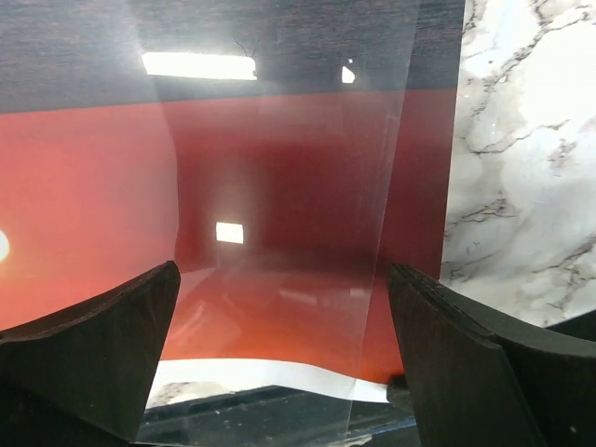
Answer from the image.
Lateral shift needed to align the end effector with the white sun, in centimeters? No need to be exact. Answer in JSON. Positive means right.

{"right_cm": -12}

